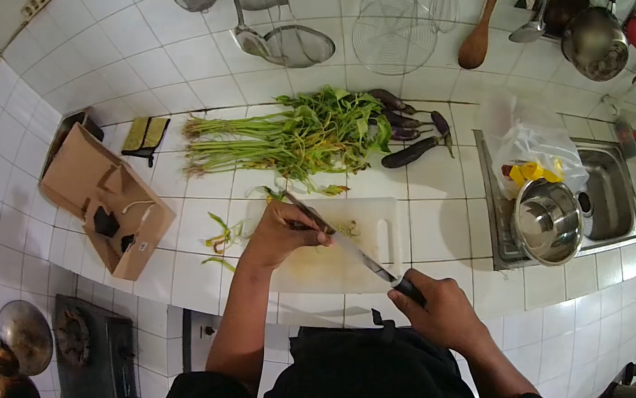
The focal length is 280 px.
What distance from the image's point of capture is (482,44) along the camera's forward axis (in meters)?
0.493

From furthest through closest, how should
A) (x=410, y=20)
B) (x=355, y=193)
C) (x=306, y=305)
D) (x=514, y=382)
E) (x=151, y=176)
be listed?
(x=151, y=176) > (x=355, y=193) > (x=306, y=305) > (x=410, y=20) > (x=514, y=382)

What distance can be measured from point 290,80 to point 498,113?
57.8cm

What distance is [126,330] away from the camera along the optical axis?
77.7 cm

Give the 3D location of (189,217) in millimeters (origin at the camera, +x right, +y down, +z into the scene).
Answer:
(-359, 55, 735)

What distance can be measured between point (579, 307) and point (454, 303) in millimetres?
1817

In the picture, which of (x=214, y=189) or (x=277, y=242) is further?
(x=214, y=189)

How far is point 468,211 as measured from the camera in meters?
0.641

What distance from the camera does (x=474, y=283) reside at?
57.8 centimetres

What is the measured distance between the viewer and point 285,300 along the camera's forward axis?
0.630m

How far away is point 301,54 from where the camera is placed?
1.909 ft

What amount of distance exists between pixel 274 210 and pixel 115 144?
3.280 feet

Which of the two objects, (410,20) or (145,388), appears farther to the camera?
(145,388)

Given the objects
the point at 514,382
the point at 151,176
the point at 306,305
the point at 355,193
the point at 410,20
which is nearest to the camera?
the point at 514,382

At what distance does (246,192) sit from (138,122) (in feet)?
1.832

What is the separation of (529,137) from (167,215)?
95.8 cm

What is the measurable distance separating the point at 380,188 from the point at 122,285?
2.702ft

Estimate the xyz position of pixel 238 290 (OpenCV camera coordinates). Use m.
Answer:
(-0.116, 0.133, 0.386)

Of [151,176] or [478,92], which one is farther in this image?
[151,176]

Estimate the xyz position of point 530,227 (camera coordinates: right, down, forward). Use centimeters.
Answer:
(57.2, 8.8, 60.8)

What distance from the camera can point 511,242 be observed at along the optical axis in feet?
1.965

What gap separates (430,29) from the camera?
0.475 metres

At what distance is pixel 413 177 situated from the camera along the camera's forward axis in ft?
2.277
